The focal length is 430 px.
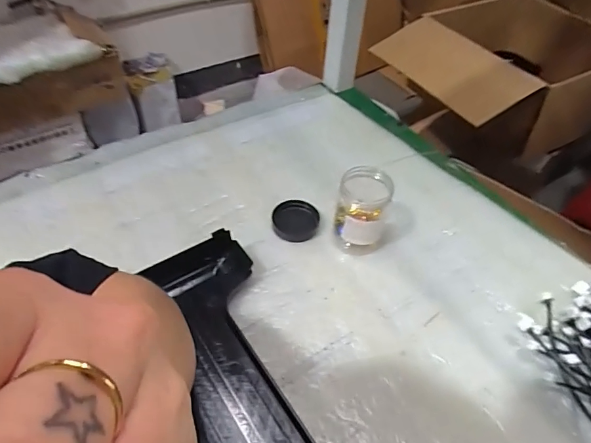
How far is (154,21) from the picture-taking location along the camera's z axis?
5.596 ft

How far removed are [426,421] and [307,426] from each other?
0.107m

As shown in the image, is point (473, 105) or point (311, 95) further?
point (473, 105)

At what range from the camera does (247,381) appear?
401mm

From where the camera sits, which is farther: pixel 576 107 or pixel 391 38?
pixel 391 38

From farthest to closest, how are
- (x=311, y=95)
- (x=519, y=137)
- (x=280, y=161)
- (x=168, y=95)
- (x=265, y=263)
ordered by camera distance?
(x=168, y=95) → (x=519, y=137) → (x=311, y=95) → (x=280, y=161) → (x=265, y=263)

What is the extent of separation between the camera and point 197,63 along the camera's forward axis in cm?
196.0

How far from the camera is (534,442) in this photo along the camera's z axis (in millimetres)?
381

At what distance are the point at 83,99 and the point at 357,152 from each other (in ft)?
4.046

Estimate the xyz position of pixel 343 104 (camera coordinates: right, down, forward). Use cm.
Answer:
(8.1, -19.7, 73.0)

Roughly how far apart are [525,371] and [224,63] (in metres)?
2.002

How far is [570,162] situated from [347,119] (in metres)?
1.711

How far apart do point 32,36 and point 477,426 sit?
1.470 m

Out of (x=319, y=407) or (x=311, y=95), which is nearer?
(x=319, y=407)

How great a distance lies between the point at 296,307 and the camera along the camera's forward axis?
46.1cm

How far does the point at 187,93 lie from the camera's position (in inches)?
88.80

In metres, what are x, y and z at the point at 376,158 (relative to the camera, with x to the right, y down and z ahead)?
(0.115, -0.089, 0.620)

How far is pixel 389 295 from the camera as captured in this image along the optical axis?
1.561 ft

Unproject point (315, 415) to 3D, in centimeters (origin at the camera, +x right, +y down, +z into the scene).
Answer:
(1.8, 17.3, 38.6)

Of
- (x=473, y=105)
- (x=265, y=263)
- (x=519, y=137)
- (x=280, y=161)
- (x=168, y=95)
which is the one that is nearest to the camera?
(x=265, y=263)

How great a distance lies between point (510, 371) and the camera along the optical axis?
0.424m

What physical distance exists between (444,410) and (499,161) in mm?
1361

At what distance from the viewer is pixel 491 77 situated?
1203mm
